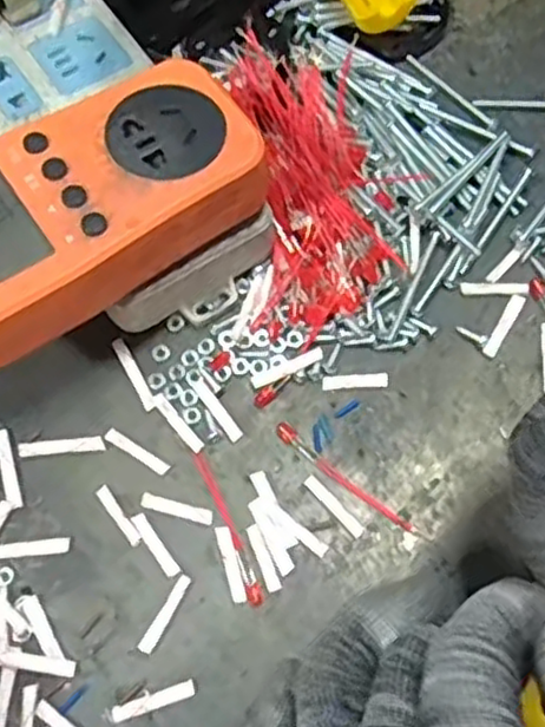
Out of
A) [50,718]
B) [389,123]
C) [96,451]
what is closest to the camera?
[50,718]

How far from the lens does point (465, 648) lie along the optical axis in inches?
7.54

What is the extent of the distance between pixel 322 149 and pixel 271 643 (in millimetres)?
201

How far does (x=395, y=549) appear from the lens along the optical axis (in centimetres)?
29.6

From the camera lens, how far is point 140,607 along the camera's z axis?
295mm

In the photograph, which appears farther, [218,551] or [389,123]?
[389,123]

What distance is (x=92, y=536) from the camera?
1.005 ft

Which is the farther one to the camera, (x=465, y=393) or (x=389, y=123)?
(x=389, y=123)

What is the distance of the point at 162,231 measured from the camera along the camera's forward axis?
0.903ft

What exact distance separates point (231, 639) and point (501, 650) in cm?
12.5

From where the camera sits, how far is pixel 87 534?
0.31 meters

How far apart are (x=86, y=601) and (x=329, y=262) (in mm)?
163

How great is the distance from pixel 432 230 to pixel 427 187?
0.067ft

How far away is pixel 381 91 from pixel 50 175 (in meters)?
0.16

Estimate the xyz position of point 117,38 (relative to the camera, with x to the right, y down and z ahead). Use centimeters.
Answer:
(-6.8, -14.3, 35.0)

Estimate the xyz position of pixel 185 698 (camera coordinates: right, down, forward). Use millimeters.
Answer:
(-30, 118, 282)

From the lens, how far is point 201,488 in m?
0.31

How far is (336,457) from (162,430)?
0.07 metres

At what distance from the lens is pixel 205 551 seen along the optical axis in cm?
30.1

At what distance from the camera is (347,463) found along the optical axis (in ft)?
1.01

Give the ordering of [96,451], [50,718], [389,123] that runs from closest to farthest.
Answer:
1. [50,718]
2. [96,451]
3. [389,123]

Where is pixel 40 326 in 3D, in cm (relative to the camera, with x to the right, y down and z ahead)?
(-7.6, -1.2, 26.8)
